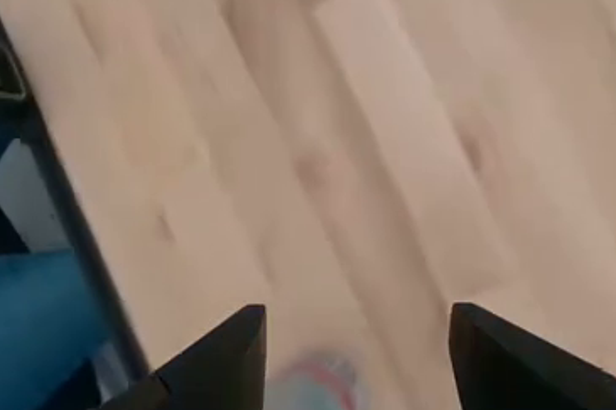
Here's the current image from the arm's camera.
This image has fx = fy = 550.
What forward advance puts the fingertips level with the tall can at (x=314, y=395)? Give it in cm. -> 12.8cm
